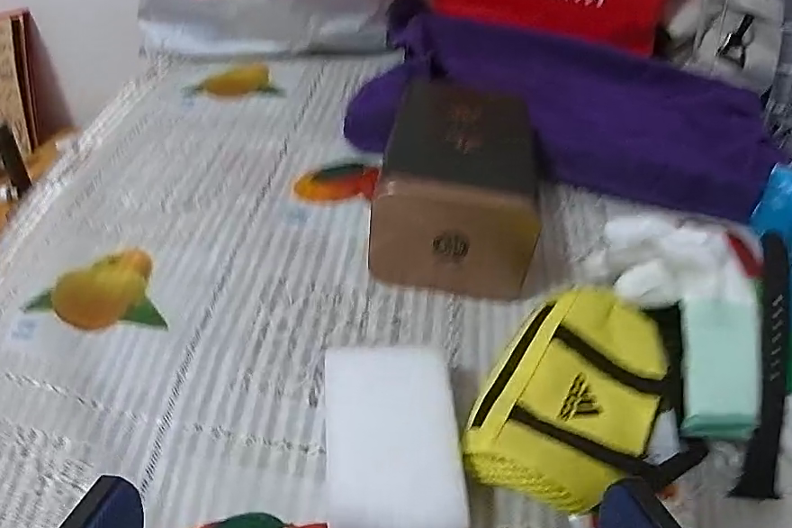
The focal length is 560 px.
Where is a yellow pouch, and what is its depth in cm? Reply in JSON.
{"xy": [563, 415], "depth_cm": 22.2}
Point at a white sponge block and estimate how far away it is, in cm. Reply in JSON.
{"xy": [393, 452], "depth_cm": 19.7}
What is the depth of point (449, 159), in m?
0.262
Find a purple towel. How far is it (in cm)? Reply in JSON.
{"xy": [629, 127], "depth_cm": 41.7}
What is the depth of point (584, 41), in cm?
45.5
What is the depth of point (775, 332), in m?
0.217
